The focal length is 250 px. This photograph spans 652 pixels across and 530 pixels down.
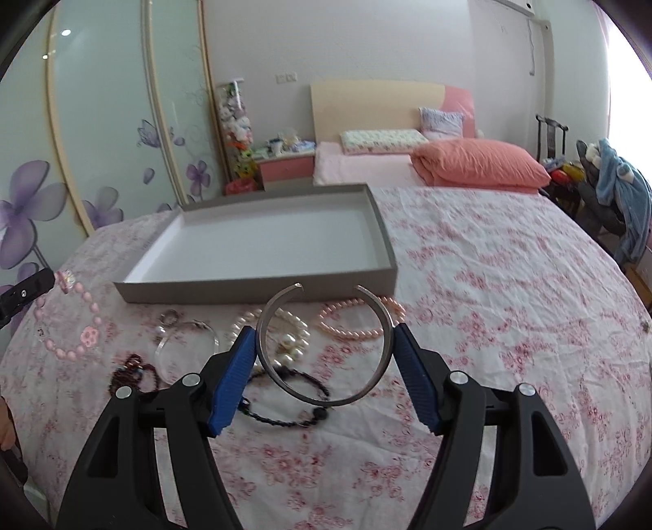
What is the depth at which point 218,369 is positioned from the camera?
7.8 cm

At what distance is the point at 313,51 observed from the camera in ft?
5.037

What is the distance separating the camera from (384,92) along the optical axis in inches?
67.13

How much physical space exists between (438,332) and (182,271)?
0.295m

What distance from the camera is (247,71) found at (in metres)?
1.627

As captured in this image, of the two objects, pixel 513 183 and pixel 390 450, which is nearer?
pixel 390 450

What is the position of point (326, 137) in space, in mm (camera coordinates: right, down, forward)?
(5, -1082, 1953)

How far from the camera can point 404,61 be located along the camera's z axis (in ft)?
5.085

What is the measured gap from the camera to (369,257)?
271 mm

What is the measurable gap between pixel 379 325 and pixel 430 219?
0.662ft

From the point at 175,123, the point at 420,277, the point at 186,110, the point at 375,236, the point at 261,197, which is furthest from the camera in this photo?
the point at 186,110

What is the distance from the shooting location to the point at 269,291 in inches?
8.63

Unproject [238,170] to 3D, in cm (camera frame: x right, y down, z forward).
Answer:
(-75.6, -82.1, 199.9)

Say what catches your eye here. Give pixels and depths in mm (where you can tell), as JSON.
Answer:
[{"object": "silver open cuff bangle", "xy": [326, 401]}, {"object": "clear bangle", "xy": [188, 338]}, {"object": "white pearl bracelet", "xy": [290, 338]}, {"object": "pink pearl bracelet", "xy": [354, 330]}, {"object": "dark red bead bracelet", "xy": [130, 373]}, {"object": "box", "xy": [261, 285], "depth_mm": 214}]

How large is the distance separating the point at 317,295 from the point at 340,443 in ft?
0.417

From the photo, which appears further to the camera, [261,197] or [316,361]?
[261,197]

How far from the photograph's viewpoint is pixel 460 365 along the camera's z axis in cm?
16.0

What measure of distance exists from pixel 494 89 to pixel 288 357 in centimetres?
281.4
